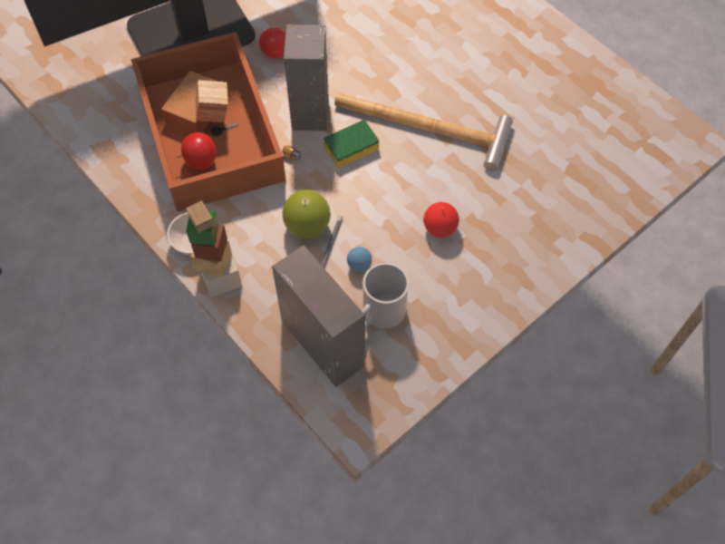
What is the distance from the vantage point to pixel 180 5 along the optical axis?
5.457 feet

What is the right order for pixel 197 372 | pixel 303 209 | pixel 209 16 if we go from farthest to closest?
pixel 197 372, pixel 209 16, pixel 303 209

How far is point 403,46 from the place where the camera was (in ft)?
5.752

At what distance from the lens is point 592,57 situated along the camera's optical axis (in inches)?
68.56

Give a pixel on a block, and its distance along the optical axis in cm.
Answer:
(211, 101), 157.3 cm

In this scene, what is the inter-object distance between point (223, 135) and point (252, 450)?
0.979 m

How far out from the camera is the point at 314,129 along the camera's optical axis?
1.650 m

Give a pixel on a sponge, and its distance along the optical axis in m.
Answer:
(351, 143), 1.606 m

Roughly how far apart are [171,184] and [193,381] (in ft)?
3.314

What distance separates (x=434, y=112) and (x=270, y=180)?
13.38 inches

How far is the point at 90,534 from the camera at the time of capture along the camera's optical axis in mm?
2214

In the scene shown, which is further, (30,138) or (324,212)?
(30,138)

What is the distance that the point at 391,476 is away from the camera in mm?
2285

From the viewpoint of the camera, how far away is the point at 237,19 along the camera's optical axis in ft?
5.814

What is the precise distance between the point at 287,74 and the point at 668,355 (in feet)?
4.339

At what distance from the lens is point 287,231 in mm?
1552

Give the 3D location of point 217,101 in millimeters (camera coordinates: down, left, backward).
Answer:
(-301, 256, -1576)

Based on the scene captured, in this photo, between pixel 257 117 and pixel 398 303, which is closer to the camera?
pixel 398 303

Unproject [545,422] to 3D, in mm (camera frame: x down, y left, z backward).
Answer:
(395, -480, -2356)
